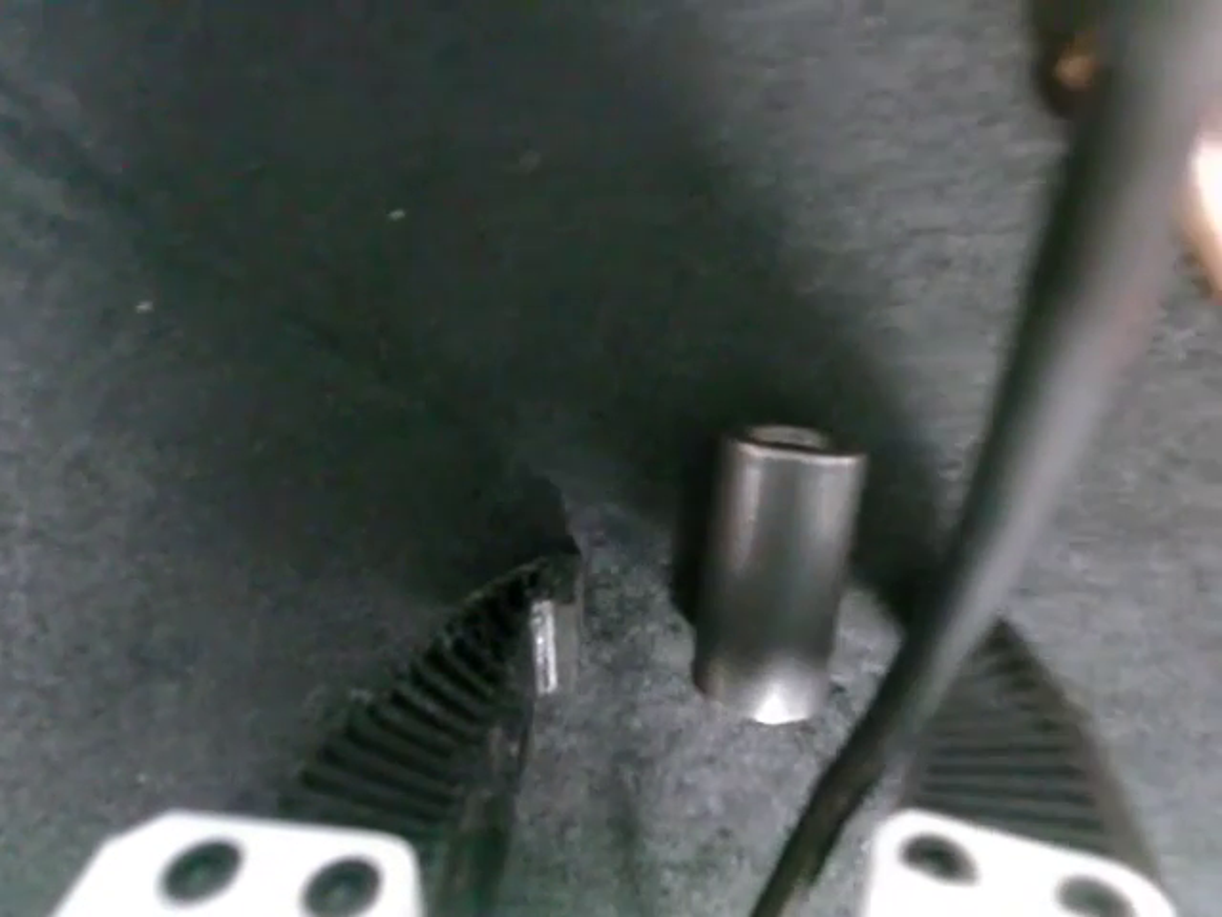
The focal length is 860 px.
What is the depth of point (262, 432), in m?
0.106
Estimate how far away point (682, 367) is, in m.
0.103
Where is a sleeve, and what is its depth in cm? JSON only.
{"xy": [774, 562], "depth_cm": 9.6}
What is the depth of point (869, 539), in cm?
10.9
